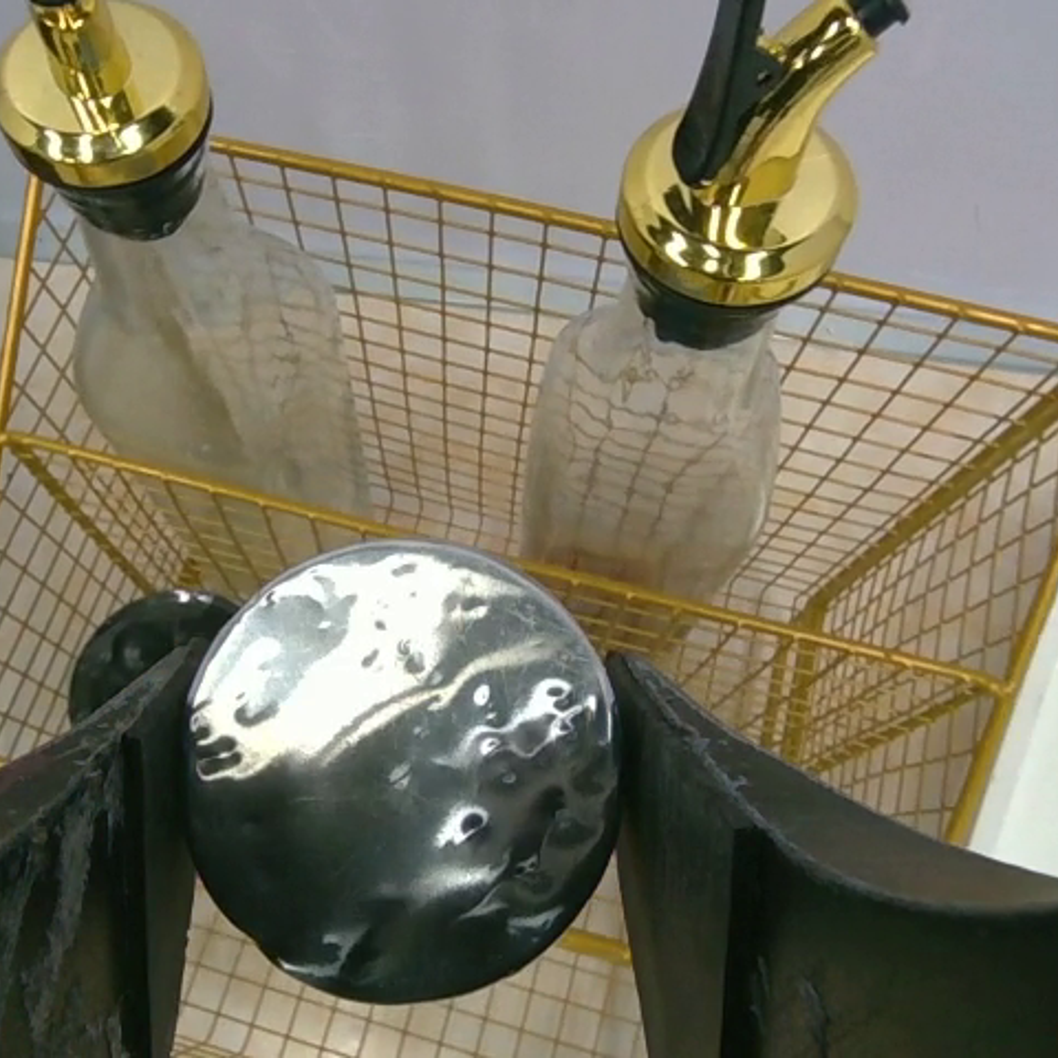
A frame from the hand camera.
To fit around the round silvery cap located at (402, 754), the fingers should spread 52 millimetres.
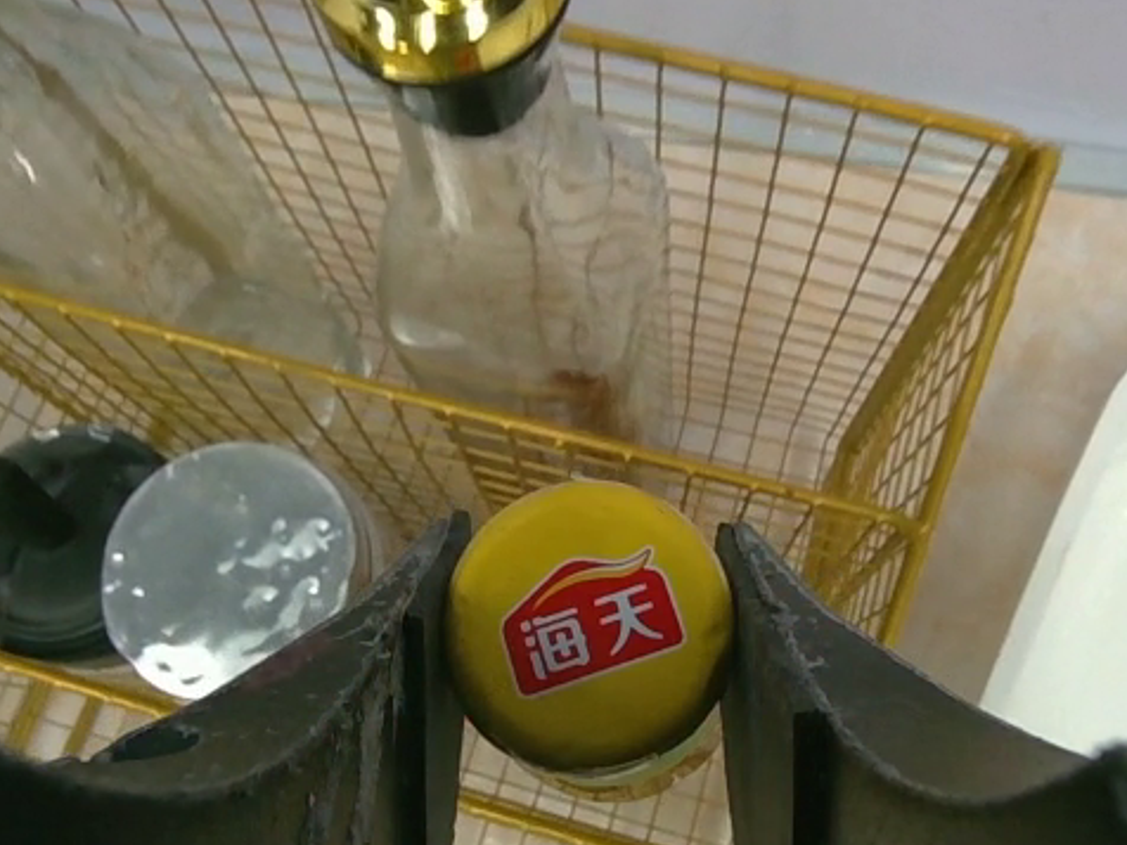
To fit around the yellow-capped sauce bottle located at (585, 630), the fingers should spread 31 millimetres.
